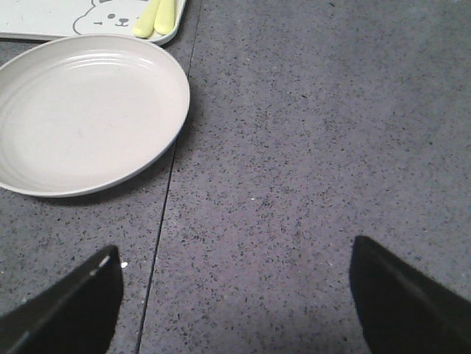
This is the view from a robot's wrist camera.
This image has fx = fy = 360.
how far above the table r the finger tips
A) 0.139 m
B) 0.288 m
A
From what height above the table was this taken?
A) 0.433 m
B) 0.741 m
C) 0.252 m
C
